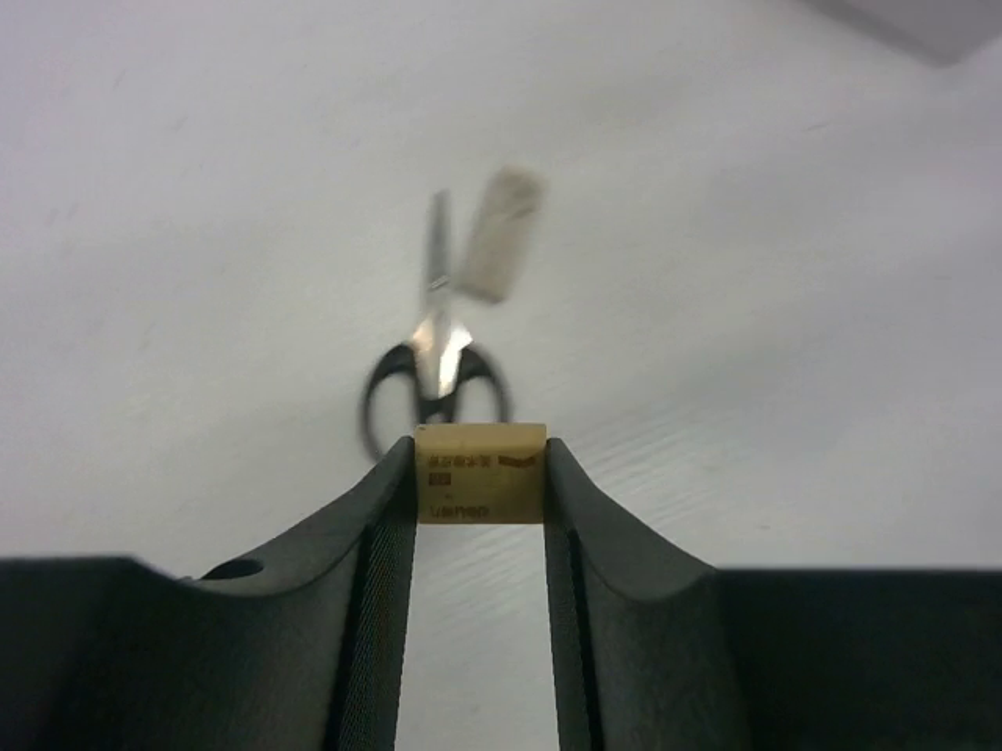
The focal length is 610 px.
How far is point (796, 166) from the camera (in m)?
0.32
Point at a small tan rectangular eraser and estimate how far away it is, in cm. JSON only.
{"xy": [482, 463], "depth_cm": 13.8}
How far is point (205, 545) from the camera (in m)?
0.23
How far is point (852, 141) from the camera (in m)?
0.33
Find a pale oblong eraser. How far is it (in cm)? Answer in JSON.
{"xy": [498, 235], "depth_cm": 27.4}
